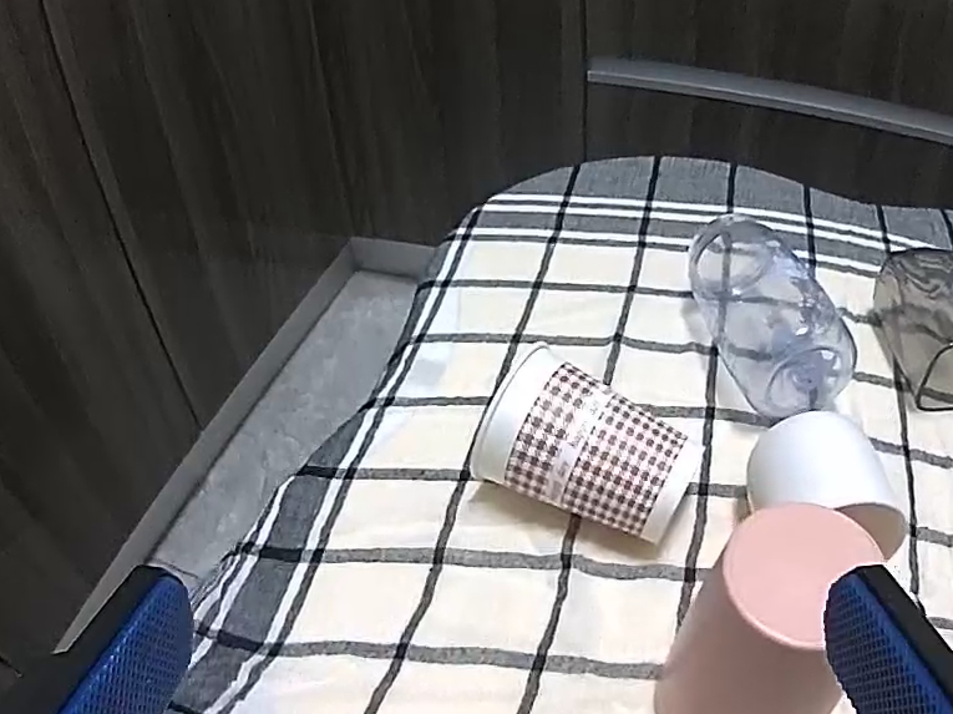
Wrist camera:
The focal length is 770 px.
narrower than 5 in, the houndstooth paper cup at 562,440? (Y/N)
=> Y.
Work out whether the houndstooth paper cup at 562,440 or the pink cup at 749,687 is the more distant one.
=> The houndstooth paper cup.
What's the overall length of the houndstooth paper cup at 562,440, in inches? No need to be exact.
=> About 4 in.
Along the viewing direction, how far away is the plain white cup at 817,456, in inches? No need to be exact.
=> About 12 in.
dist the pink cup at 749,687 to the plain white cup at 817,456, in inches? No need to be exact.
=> About 5 in.
